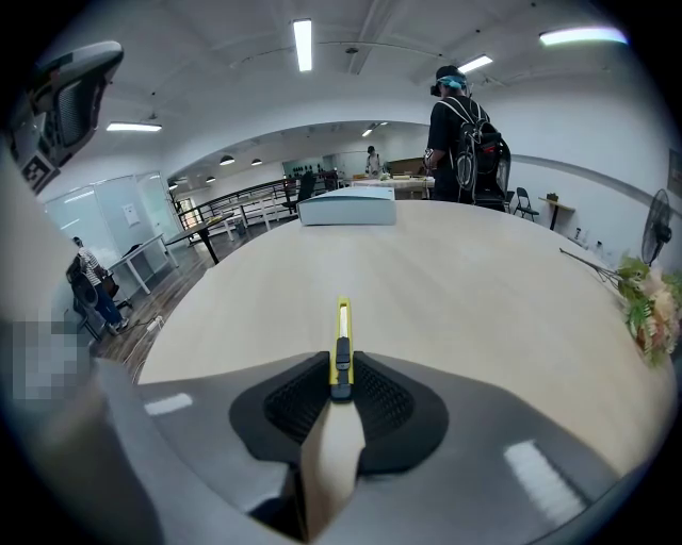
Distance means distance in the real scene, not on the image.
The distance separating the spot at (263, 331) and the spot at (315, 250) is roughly 0.171 metres.
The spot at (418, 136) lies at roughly 4.648 metres from the camera.
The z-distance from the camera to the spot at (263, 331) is 0.143 metres.
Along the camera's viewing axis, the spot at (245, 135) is 2.704 metres out.
